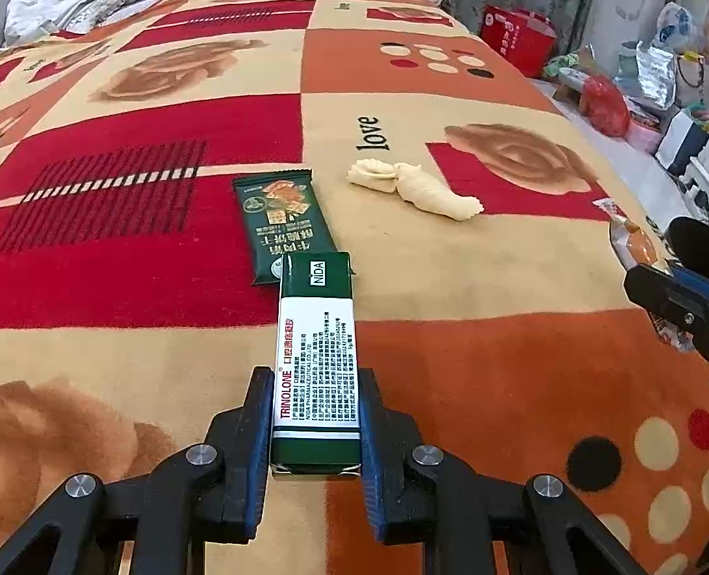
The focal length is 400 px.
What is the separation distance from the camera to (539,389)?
0.18m

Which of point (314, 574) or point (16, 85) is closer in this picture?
point (314, 574)

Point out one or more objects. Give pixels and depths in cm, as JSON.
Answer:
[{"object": "green-and-white cardboard box", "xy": [316, 361], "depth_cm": 11.1}]

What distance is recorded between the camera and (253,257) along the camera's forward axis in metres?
0.20

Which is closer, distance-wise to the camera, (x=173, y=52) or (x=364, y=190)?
(x=364, y=190)

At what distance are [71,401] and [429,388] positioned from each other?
0.558 feet

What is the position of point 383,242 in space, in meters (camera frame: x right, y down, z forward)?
(0.017, -0.026, 0.234)

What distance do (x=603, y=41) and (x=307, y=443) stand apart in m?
2.57

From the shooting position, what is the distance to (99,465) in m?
0.14

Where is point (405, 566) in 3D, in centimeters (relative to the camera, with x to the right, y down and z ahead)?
(2.3, 10.7, 12.7)

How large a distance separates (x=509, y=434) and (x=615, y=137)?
202.5cm

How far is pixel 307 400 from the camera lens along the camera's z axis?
103 millimetres

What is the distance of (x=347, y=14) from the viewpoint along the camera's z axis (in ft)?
1.95

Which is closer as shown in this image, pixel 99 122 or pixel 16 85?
pixel 99 122

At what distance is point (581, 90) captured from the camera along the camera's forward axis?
5.205 feet

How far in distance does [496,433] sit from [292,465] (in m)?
0.11

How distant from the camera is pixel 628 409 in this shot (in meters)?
0.17

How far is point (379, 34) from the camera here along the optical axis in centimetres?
51.6
